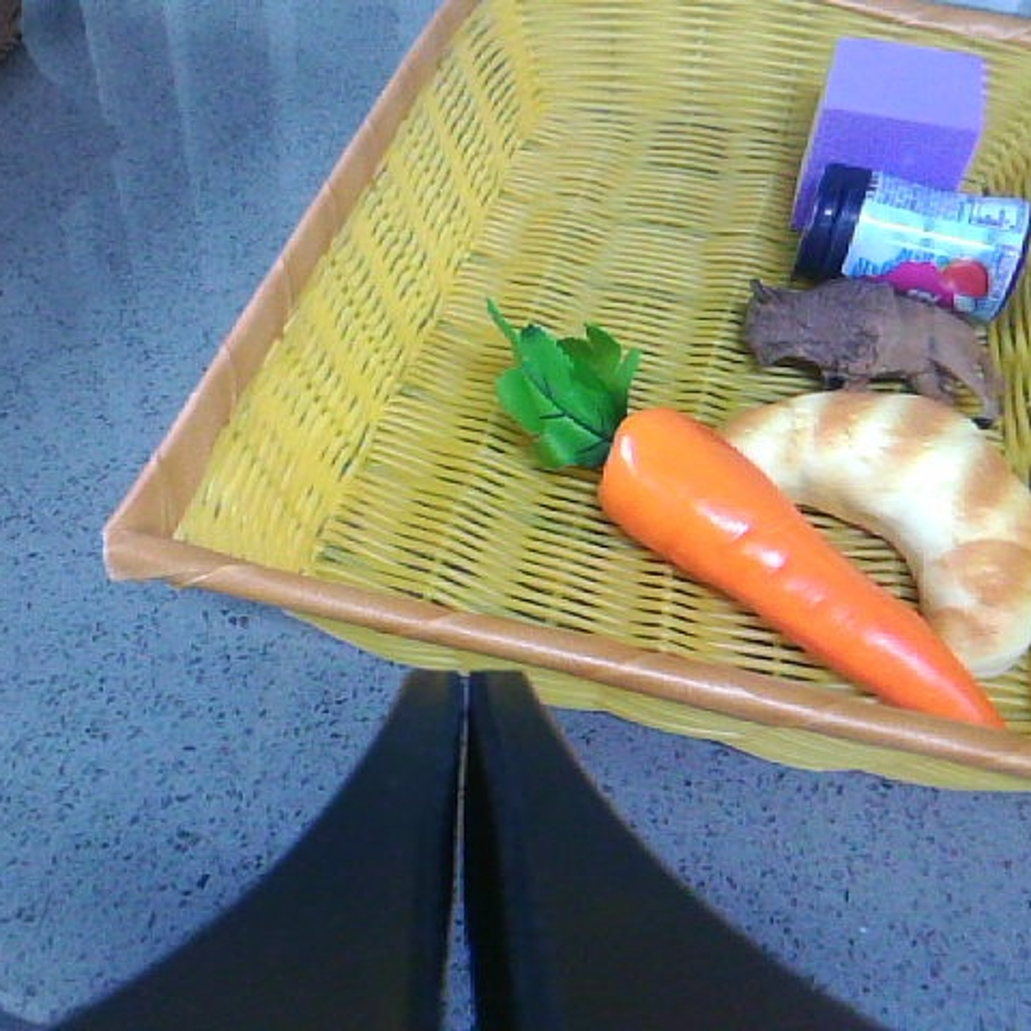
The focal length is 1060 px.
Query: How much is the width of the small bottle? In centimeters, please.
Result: 4.0 cm.
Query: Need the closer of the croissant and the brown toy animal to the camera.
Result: The croissant.
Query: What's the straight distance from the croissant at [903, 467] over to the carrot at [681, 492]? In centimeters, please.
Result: 7.0 cm.
